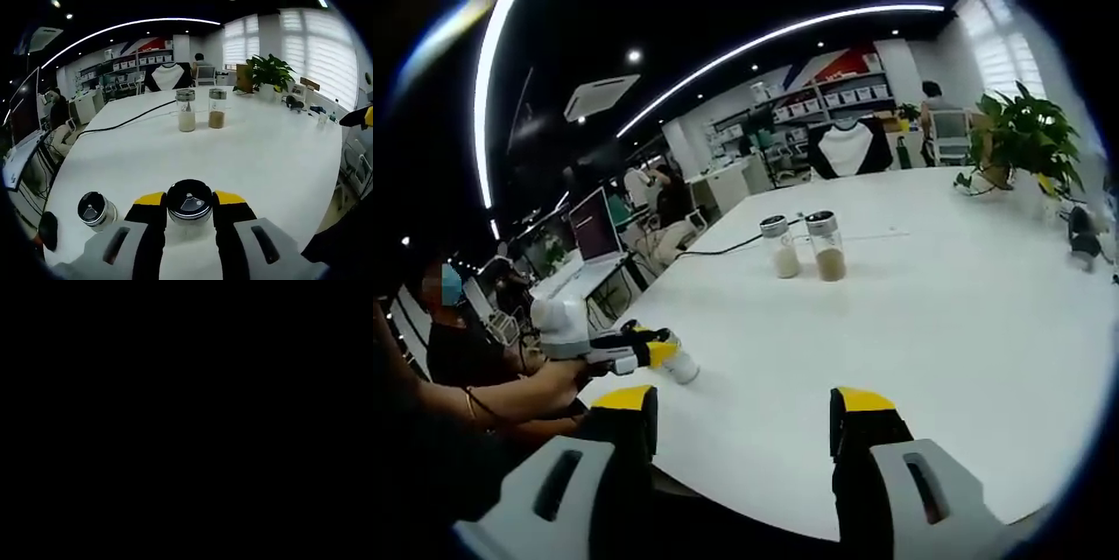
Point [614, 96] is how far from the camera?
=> 93.0 in.
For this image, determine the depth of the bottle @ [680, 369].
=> 14.0 in.
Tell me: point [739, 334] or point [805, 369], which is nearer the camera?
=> Point [805, 369].
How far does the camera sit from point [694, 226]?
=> 92.1 in.
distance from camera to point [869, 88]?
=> 119.4 in.
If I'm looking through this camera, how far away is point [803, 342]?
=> 14.0 in.
